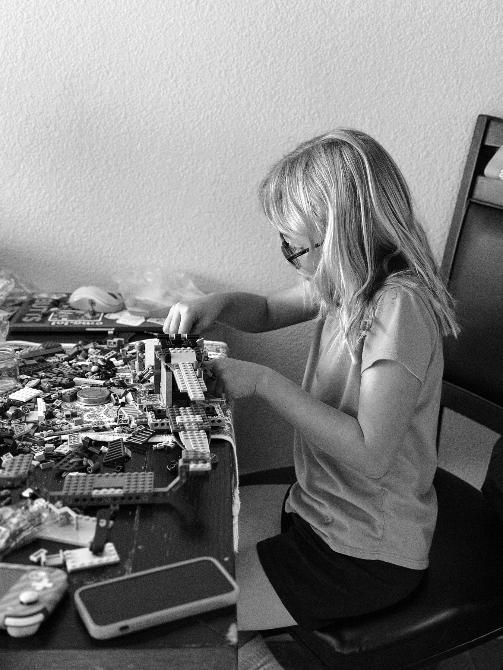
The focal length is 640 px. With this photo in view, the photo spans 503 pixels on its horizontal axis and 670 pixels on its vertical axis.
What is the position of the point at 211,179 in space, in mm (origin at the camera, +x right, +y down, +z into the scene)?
(-94, -361, 1483)

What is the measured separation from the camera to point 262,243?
155 cm

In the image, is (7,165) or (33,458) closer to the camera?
(33,458)

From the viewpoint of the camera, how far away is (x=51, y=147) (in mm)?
1424

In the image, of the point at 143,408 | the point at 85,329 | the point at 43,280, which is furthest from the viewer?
the point at 43,280

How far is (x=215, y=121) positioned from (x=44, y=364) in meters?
0.69

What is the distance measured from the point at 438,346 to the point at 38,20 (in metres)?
1.06

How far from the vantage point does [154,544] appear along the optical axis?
25.9 inches

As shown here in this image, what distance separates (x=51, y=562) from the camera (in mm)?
619

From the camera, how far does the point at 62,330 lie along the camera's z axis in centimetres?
124

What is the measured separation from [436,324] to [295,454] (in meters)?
0.33

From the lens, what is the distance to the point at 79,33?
1.35m

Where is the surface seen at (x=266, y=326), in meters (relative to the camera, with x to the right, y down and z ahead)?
(0.03, -0.02, 1.30)

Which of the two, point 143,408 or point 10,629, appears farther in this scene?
point 143,408

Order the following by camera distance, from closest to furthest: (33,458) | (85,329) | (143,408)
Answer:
(33,458) < (143,408) < (85,329)

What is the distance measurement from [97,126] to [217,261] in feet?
1.34

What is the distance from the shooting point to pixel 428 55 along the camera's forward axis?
4.62 feet

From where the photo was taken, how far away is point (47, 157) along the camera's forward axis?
1431 mm

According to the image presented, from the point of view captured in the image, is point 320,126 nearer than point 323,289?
No

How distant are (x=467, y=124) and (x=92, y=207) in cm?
88

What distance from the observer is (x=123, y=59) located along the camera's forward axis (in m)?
1.37

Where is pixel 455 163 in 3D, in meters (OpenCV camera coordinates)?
(0.47, -0.40, 1.48)

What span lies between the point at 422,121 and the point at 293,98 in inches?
11.8
